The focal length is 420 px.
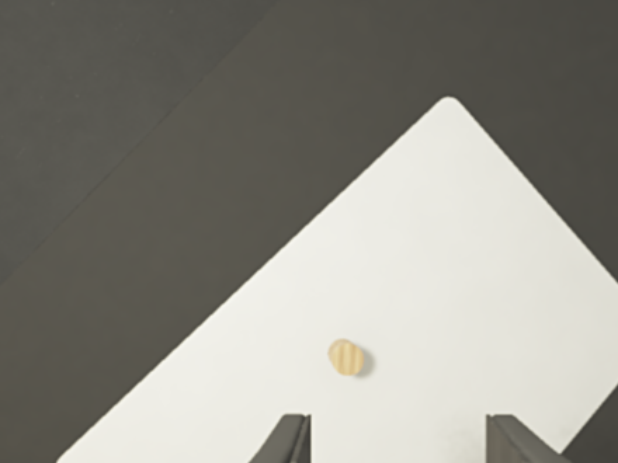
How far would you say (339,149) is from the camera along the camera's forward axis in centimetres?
42.7

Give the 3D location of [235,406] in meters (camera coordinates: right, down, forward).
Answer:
(-0.068, 0.164, 0.391)

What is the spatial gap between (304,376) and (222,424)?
0.279ft

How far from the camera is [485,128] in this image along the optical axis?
44.1cm

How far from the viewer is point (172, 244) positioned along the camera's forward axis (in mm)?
405

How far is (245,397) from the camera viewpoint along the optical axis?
0.392 m

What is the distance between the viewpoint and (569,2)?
0.464 meters

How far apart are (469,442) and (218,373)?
261 millimetres

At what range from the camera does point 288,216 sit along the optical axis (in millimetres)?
416

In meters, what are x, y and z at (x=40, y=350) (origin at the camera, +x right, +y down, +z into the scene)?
(-0.232, 0.105, 0.388)

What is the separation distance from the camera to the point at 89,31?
108.1 centimetres

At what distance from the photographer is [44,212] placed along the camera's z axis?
102.9 centimetres
